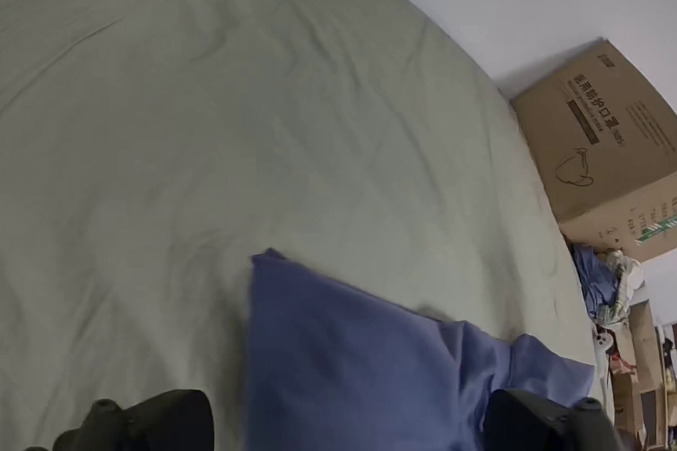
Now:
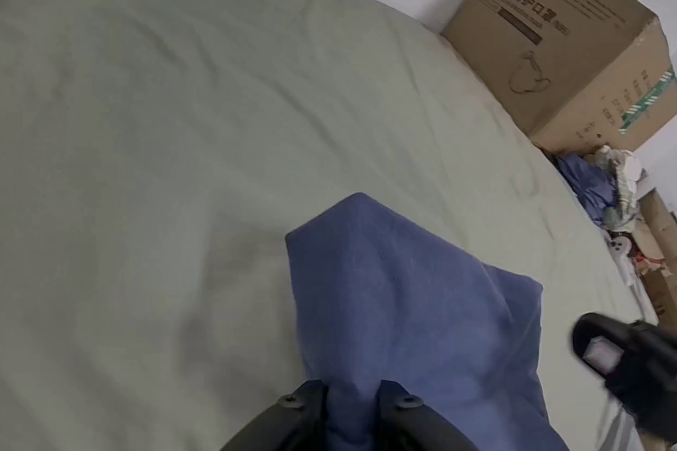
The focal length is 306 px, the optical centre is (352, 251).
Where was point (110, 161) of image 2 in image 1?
[274, 131]
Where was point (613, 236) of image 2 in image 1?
[600, 331]
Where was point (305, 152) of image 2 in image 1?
[417, 188]
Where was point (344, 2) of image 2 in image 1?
[445, 48]
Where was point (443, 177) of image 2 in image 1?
[497, 241]
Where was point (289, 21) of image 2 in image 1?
[407, 54]
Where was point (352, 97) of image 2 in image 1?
[449, 149]
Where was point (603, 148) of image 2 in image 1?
[616, 252]
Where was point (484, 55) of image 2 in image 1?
[542, 136]
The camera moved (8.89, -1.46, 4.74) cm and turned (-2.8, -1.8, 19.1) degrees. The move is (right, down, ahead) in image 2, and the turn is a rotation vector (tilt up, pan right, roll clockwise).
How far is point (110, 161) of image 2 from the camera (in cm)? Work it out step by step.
In image 1: (274, 131)
Lens distortion: too large to triangulate
Depth by eye ~ 16.5 cm
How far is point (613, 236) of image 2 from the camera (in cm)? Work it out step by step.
In image 1: (600, 331)
Lens distortion: too large to triangulate
Depth by eye ~ 64.0 cm
